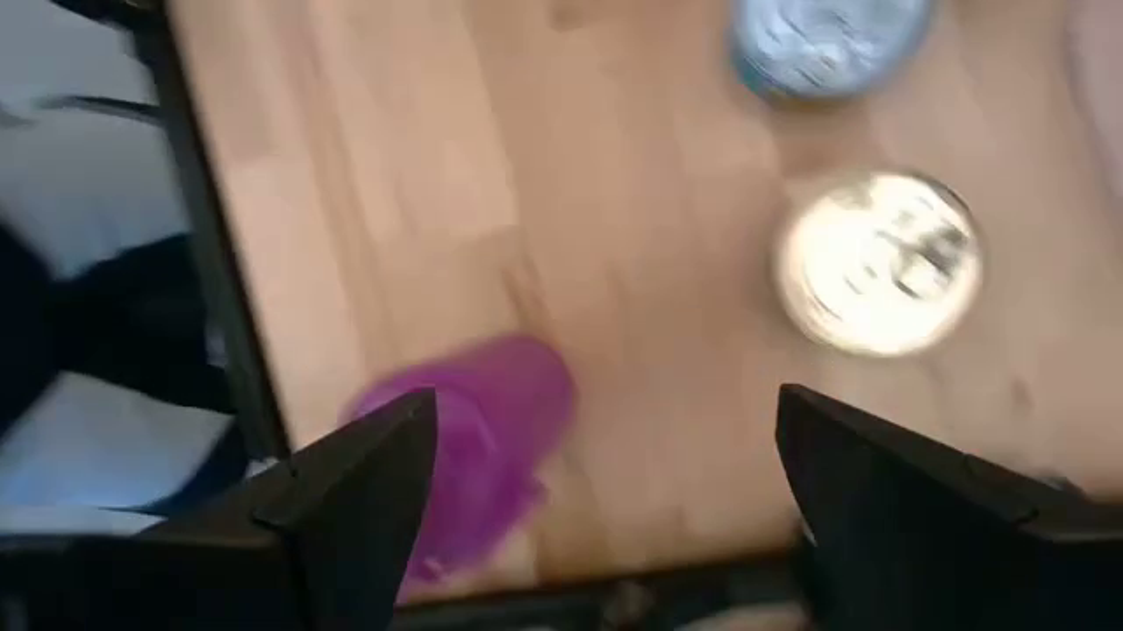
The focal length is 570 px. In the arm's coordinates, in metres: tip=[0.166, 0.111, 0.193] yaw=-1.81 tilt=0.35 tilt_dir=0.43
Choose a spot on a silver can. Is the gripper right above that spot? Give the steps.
Silver can: at (825, 35)
Spot straight below the gripper: (662, 311)
Offset right in the image ~ 0.073 m
Offset up in the image ~ 0.131 m
Image right, in the arm's axes = (cos(yaw), sin(yaw)) = (cos(-1.81), sin(-1.81)) = (-0.237, -0.972)
Image up, in the arm's axes = (-sin(yaw), cos(yaw)) = (0.972, -0.237)
Move = offset right * image right + offset up * image up = 0.073 * (-0.237, -0.972) + 0.131 * (0.972, -0.237) = (0.110, -0.102) m
Goal = tip + move = (0.166, 0.111) + (0.110, -0.102) = (0.276, 0.009) m
Distance to move = sqrt(0.110**2 + (-0.102)**2) = 0.150 m
Lined up (within 0.02 m)? 0.150 >= 0.02, so no
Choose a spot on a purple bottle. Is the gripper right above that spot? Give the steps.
Purple bottle: at (467, 437)
Spot straight below the gripper: (662, 311)
Offset right in the image ~ -0.057 m
Offset up in the image ~ -0.030 m
Image right, in the arm's axes = (cos(yaw), sin(yaw)) = (cos(-1.81), sin(-1.81)) = (-0.237, -0.972)
Image up, in the arm's axes = (-sin(yaw), cos(yaw)) = (0.972, -0.237)
Move = offset right * image right + offset up * image up = -0.057 * (-0.237, -0.972) + (-0.030) * (0.972, -0.237) = (-0.016, 0.063) m
Goal = tip + move = (0.166, 0.111) + (-0.016, 0.063) = (0.150, 0.174) m
Distance to move = sqrt((-0.016)**2 + 0.063**2) = 0.065 m
Lined up (within 0.02 m)? 0.065 >= 0.02, so no
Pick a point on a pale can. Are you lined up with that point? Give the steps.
Pale can: at (878, 263)
Spot straight below the gripper: (662, 311)
Offset right in the image ~ 0.095 m
Offset up in the image ~ 0.027 m
Image right, in the arm's axes = (cos(yaw), sin(yaw)) = (cos(-1.81), sin(-1.81)) = (-0.237, -0.972)
Image up, in the arm's axes = (-sin(yaw), cos(yaw)) = (0.972, -0.237)
Move = offset right * image right + offset up * image up = 0.095 * (-0.237, -0.972) + 0.027 * (0.972, -0.237) = (0.004, -0.099) m
Goal = tip + move = (0.166, 0.111) + (0.004, -0.099) = (0.170, 0.012) m
Distance to move = sqrt(0.004**2 + (-0.099)**2) = 0.099 m
Lined up (within 0.02 m)? 0.099 >= 0.02, so no
